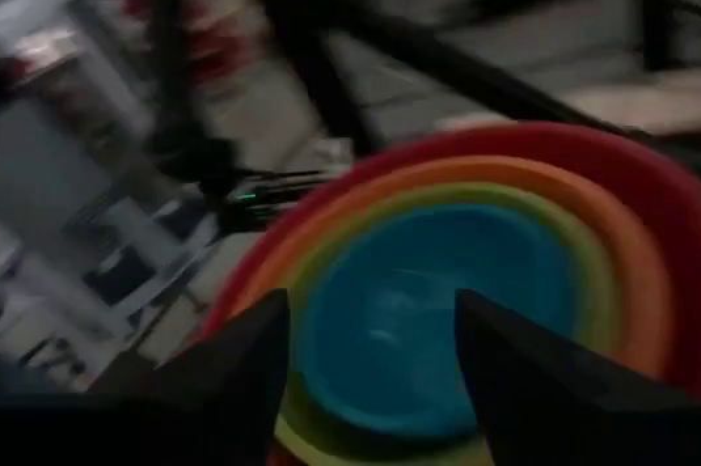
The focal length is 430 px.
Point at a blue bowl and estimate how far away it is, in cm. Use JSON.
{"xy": [376, 355], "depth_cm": 21.1}
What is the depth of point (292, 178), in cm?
54.0
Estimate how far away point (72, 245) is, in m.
1.190
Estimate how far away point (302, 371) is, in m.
0.198
